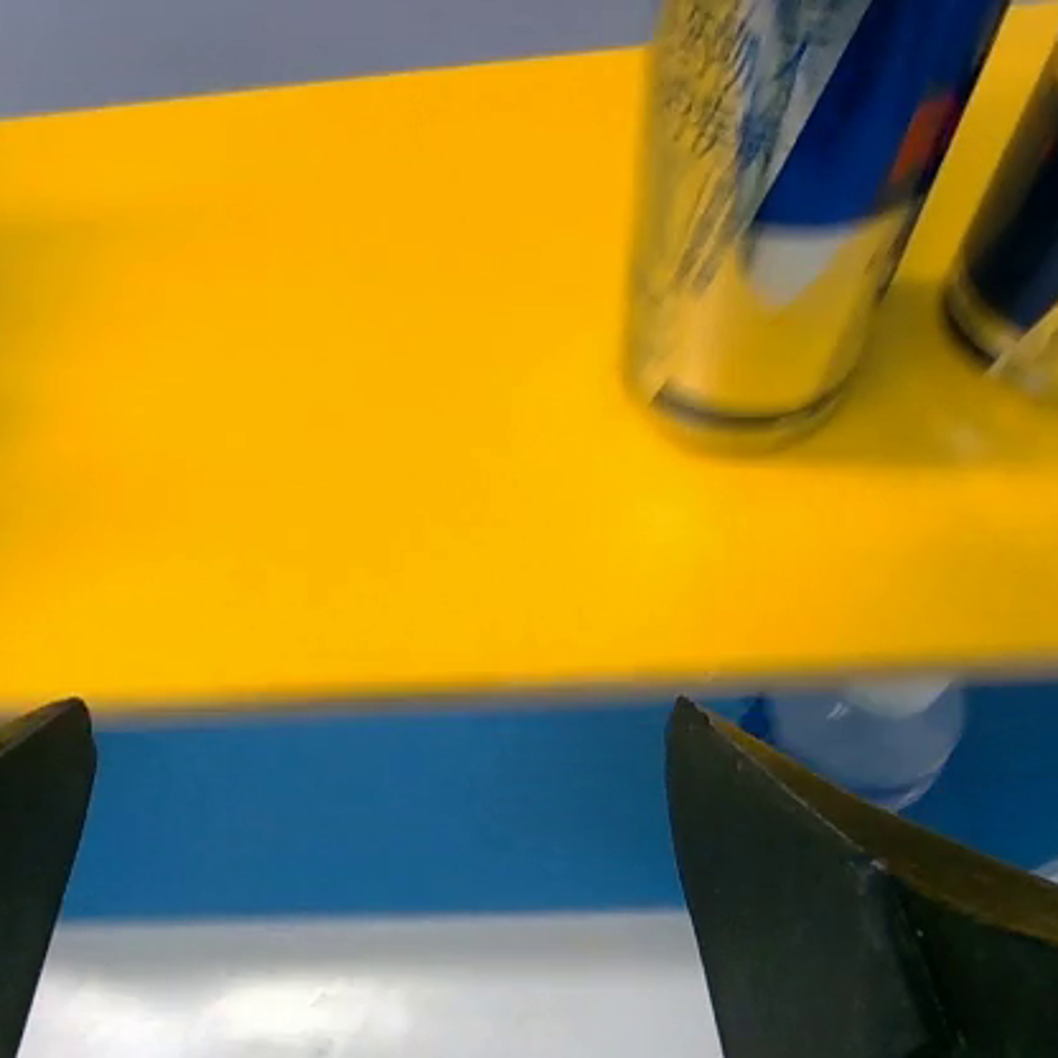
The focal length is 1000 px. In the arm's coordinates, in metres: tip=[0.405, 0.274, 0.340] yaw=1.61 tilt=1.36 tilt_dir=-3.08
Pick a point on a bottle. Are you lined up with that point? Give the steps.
Bottle: at (878, 738)
Spot straight below the gripper: (509, 994)
Offset right in the picture ≈ 0.119 m
Offset up in the picture ≈ 0.047 m
Picture right, in the arm's axes = (cos(yaw), sin(yaw)) = (cos(1.61), sin(1.61)) = (-0.039, 0.999)
Picture up, in the arm's axes = (-sin(yaw), cos(yaw)) = (-0.999, -0.039)
Move = offset right · picture right + offset up · picture up = 0.119 · (-0.039, 0.999) + 0.047 · (-0.999, -0.039) = (-0.052, 0.117) m
Target = tip + move = (0.405, 0.274) + (-0.052, 0.117) = (0.353, 0.391) m
Distance to move = √((-0.052)² + 0.117²) = 0.128 m
Lined up (within 0.02 m)? 0.128 ≥ 0.02, so no
